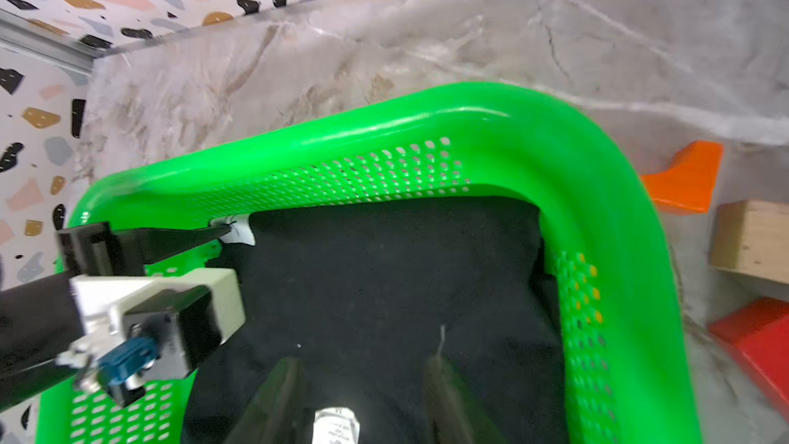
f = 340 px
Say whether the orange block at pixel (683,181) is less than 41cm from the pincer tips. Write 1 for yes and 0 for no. 1
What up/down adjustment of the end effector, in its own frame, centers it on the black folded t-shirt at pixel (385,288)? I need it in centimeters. down 5.7cm
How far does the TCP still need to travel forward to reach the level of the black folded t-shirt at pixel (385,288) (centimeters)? 9.3cm
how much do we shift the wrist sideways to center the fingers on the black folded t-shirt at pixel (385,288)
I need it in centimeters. right 1.1cm
